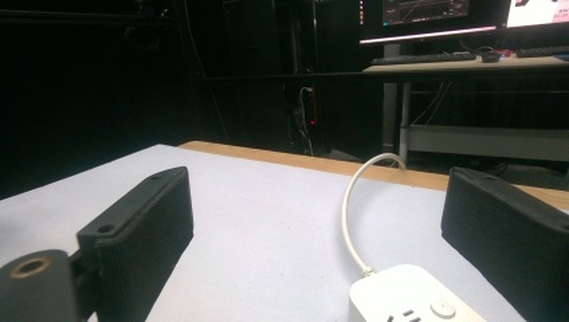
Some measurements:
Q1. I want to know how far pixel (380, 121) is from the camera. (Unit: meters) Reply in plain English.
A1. Looking through the camera, pixel (380, 121) is about 2.03 m away.

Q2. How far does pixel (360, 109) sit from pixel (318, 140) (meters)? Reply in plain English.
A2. A string stretched from pixel (318, 140) to pixel (360, 109) would measure 0.43 m.

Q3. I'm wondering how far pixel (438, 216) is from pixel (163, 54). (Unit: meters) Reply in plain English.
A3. Taking depth into account, pixel (163, 54) and pixel (438, 216) are 1.53 m apart.

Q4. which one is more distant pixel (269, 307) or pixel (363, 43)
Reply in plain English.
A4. Of pixel (269, 307) and pixel (363, 43), the more distant from the viewpoint is pixel (363, 43).

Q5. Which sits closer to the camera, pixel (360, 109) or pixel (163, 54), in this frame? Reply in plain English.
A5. Of pixel (163, 54) and pixel (360, 109), the one nearer the lens is pixel (163, 54).

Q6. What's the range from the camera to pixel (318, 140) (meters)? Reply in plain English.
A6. In camera coordinates, pixel (318, 140) has a depth of 2.36 m.

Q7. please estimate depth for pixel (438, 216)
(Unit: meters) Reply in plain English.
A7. The range from the camera to pixel (438, 216) is 0.34 m.

